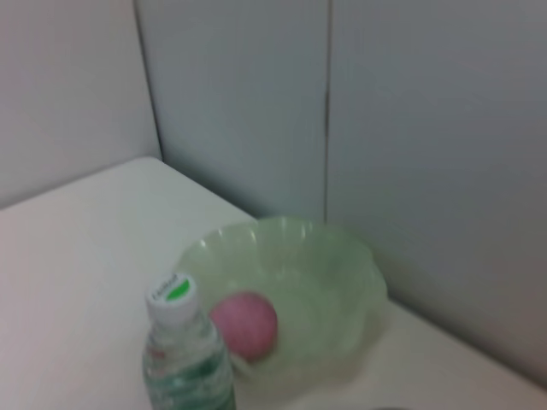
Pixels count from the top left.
**If I'm looking through this camera, how far away is pixel x=84, y=262?
a) 41 cm
b) 63 cm**
b) 63 cm

**Using depth, how far is pixel x=335, y=149 from pixel x=493, y=257?
a) 19 cm
b) 9 cm
c) 37 cm**
a) 19 cm

**Please compute the straight-line distance between pixel x=46, y=338 and pixel x=130, y=39.
a) 43 cm
b) 28 cm**
a) 43 cm

